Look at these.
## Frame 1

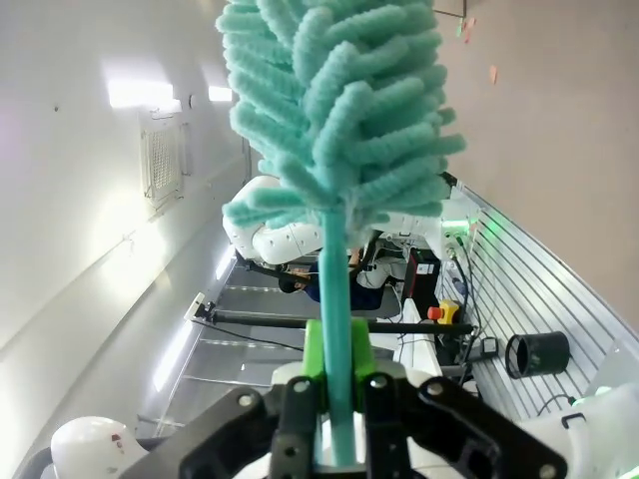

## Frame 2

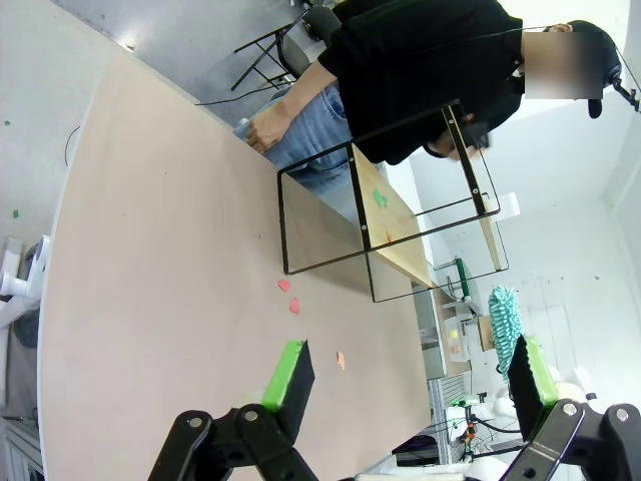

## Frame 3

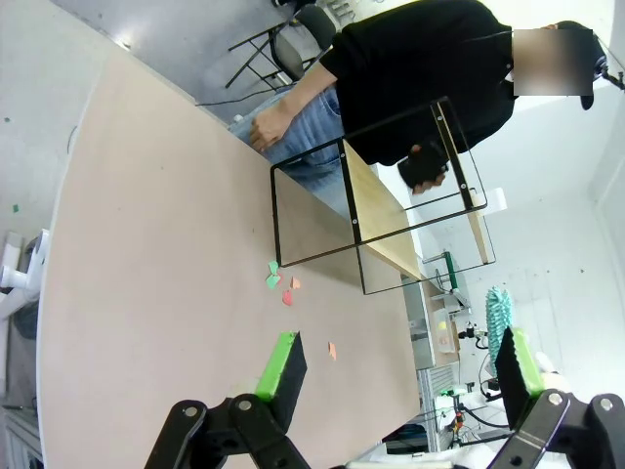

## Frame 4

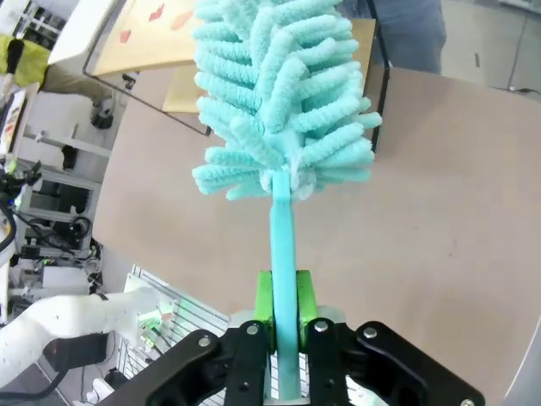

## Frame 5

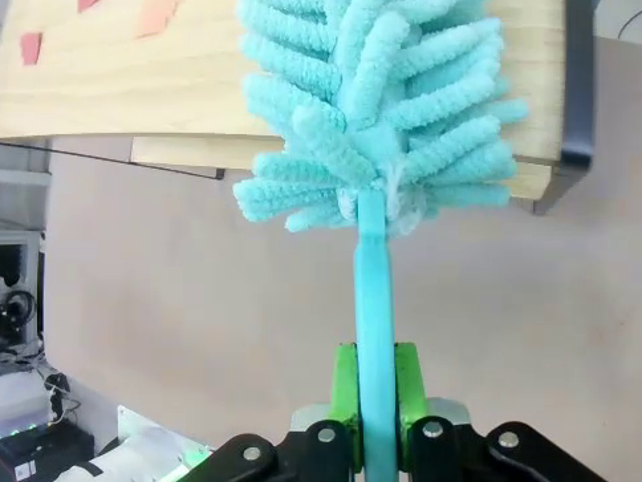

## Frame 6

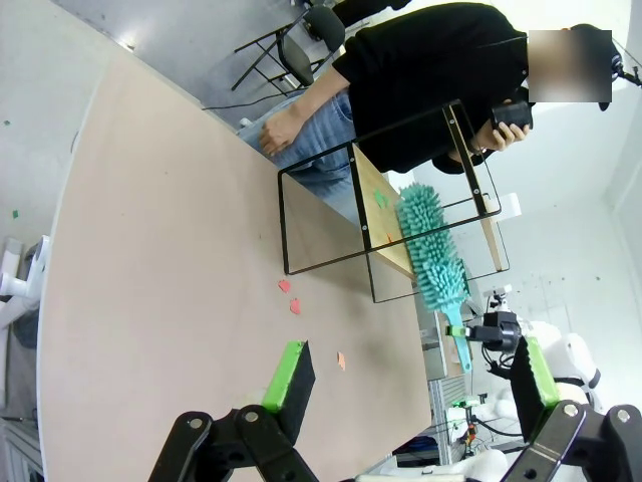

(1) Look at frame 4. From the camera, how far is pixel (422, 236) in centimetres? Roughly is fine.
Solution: approx. 49 centimetres
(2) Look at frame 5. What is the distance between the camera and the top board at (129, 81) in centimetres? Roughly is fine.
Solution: approx. 23 centimetres
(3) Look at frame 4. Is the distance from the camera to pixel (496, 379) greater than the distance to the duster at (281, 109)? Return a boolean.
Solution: true
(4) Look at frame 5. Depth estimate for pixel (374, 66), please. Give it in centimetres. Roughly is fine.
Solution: approx. 11 centimetres
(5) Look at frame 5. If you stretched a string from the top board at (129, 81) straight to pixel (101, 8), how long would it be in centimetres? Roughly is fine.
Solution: approx. 6 centimetres
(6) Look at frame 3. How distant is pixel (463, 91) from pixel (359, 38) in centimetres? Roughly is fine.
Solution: approx. 30 centimetres
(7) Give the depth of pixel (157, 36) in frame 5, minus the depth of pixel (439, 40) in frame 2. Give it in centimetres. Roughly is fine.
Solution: -52 centimetres
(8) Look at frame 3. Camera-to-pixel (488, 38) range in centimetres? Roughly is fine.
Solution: approx. 70 centimetres
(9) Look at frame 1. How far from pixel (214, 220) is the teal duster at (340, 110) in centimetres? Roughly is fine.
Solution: approx. 449 centimetres
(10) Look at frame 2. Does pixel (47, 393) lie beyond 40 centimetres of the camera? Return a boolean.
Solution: false
